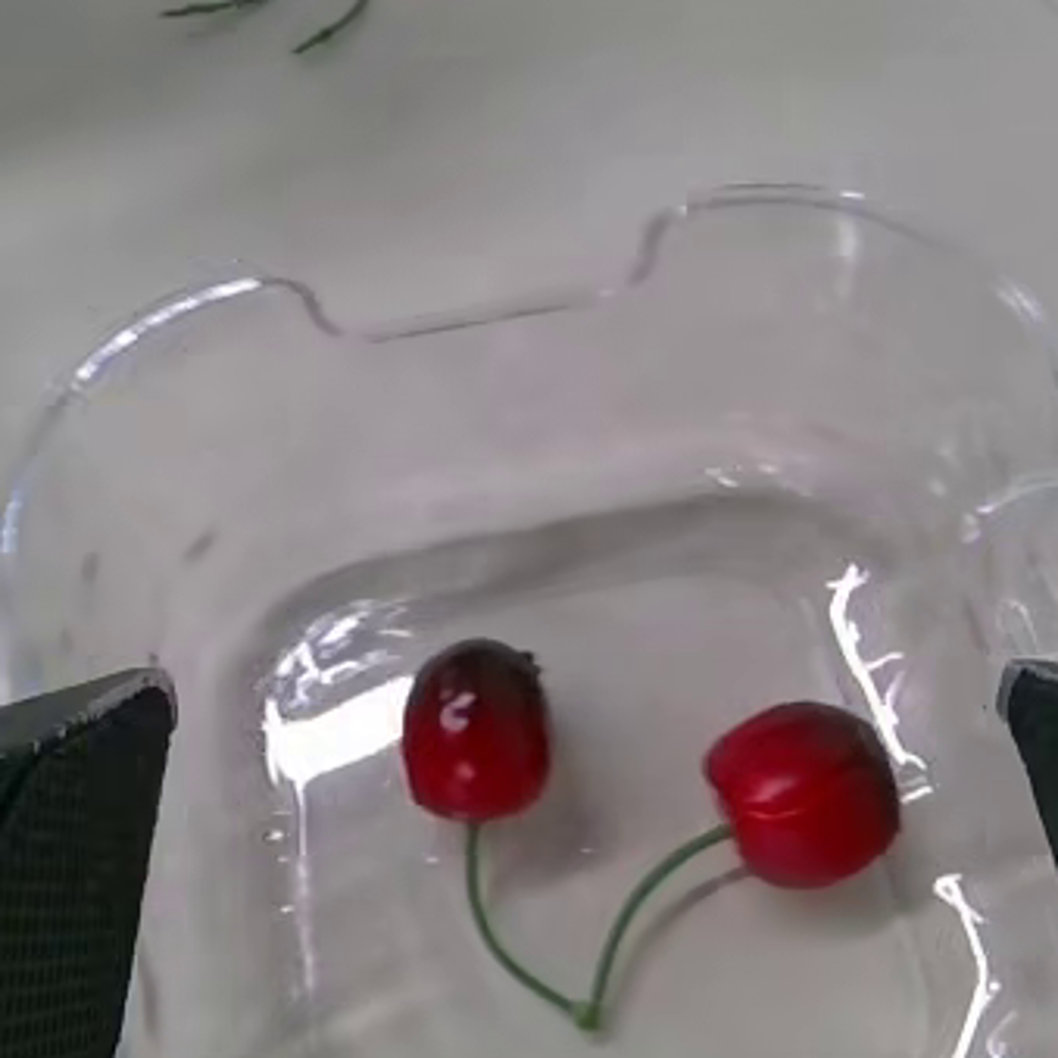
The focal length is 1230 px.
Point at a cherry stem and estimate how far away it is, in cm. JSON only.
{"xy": [588, 1012], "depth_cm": 20.6}
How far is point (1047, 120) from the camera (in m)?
0.275
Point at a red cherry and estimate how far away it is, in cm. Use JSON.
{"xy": [803, 778], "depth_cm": 19.3}
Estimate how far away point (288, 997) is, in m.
0.215
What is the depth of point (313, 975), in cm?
21.6
